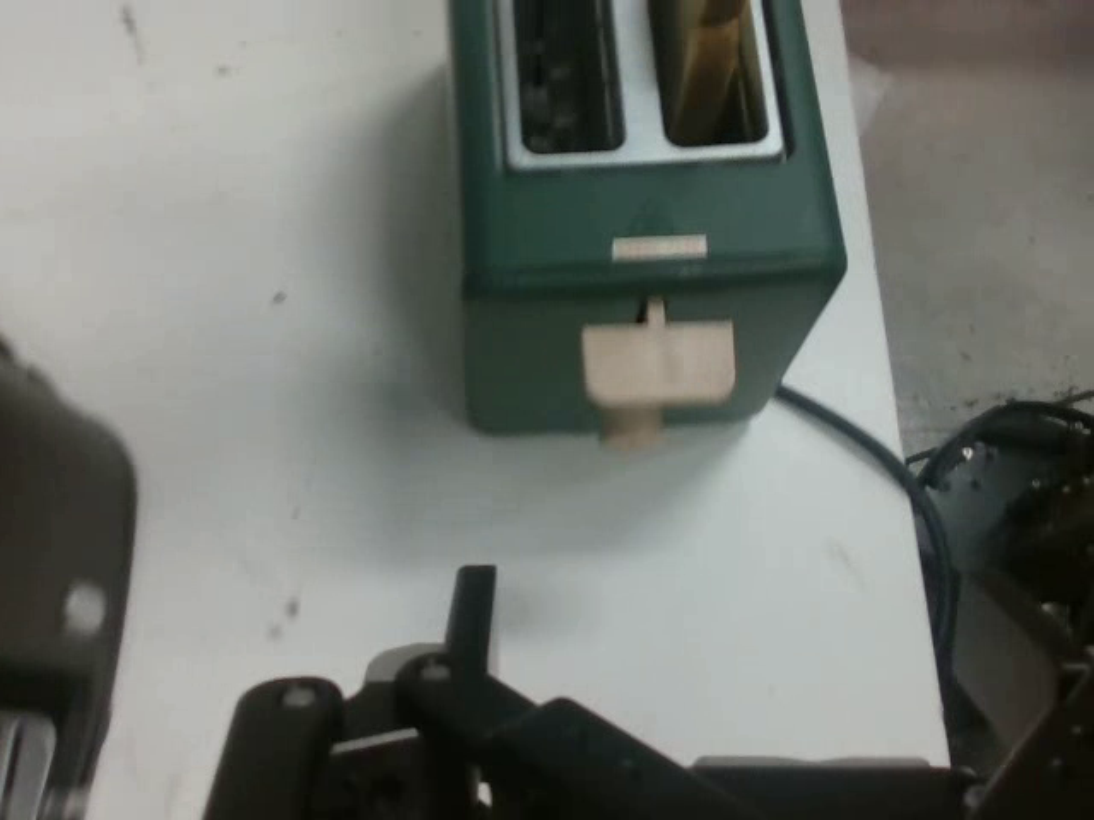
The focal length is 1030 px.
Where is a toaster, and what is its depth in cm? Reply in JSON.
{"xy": [648, 241], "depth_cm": 34.9}
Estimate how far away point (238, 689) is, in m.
0.448
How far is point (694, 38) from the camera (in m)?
0.365
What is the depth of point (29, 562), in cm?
37.9
